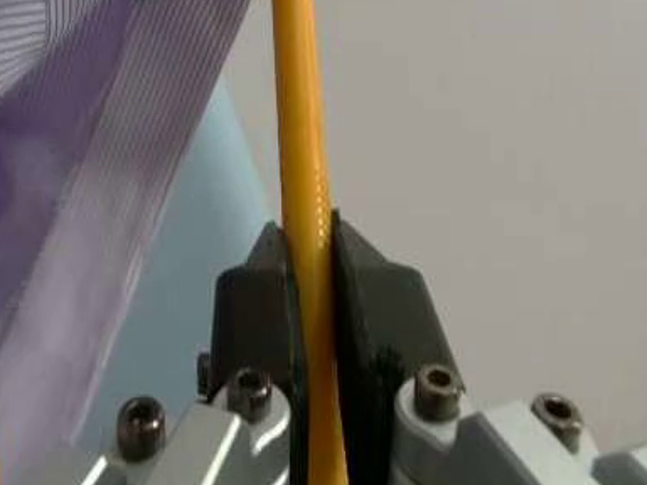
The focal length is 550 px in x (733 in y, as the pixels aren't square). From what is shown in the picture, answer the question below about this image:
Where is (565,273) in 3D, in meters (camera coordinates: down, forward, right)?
(0.026, 0.634, 0.262)

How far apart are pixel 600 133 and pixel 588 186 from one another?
0.04 metres

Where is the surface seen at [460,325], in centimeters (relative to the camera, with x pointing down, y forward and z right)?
(6.8, 61.0, 14.5)

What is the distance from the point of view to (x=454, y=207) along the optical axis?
0.61 metres

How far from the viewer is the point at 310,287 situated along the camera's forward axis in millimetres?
122

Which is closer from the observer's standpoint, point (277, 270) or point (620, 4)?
point (277, 270)

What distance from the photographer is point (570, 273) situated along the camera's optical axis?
2.085ft

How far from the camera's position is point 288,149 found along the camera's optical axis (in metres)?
0.13

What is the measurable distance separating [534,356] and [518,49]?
0.25 metres

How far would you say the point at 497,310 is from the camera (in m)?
0.62

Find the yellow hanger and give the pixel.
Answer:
(295, 79)

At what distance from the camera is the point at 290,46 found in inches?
5.33

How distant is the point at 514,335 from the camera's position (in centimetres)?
62.0

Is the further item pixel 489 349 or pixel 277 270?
pixel 489 349

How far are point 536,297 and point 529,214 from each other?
0.07 m

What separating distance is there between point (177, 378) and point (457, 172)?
0.34 m

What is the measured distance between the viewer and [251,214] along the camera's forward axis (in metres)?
0.50
